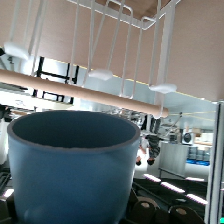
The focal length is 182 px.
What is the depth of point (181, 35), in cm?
34.8
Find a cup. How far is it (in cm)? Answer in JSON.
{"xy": [72, 168], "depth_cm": 7.5}
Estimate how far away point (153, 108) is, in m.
0.236
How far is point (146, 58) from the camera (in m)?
0.465
